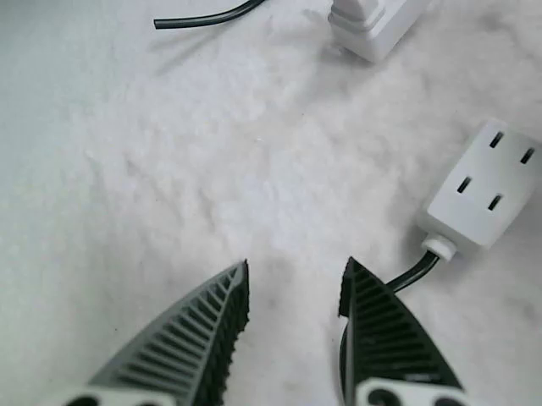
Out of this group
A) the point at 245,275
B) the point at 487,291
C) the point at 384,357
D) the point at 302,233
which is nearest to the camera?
the point at 384,357

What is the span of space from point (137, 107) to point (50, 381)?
14.5 centimetres

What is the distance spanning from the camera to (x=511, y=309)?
14.2 cm

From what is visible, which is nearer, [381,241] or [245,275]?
[245,275]

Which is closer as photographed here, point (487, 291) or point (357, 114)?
point (487, 291)

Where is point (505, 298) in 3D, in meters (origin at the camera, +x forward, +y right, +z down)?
(0.144, 0.087, 0.035)

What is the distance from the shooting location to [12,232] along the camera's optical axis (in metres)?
0.212

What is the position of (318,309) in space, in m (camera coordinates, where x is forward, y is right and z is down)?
(0.160, 0.019, 0.044)

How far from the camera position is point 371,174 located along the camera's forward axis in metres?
0.170

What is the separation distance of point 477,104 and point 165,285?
0.531 ft

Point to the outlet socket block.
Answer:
(481,188)

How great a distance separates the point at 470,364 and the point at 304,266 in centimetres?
7.1

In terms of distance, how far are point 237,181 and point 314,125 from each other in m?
0.046

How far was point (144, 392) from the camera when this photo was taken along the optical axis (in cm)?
7.5

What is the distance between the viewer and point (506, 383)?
13.6 centimetres

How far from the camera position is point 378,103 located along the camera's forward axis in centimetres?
17.8

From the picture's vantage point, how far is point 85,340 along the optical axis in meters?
0.183

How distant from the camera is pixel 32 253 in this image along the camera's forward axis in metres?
0.205
